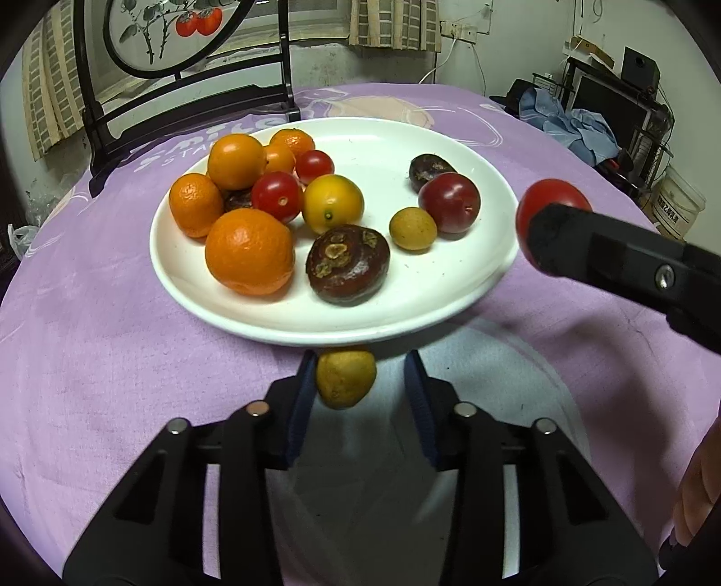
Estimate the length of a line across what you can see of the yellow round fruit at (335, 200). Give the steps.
Real size ~ 3.5 cm
Endpoints: (302, 211), (361, 192)
Size in the image = sqrt((361 - 302)**2 + (211 - 192)**2) = 62 px
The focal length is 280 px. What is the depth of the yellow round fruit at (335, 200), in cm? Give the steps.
Depth = focal length * real size / size in the image = 280 * 3.5 / 62 = 15.8 cm
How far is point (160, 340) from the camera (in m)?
0.125
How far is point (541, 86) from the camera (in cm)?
87.7
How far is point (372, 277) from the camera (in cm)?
12.7
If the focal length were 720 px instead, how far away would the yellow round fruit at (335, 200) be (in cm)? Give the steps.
Depth = focal length * real size / size in the image = 720 * 3.5 / 62 = 40.6 cm
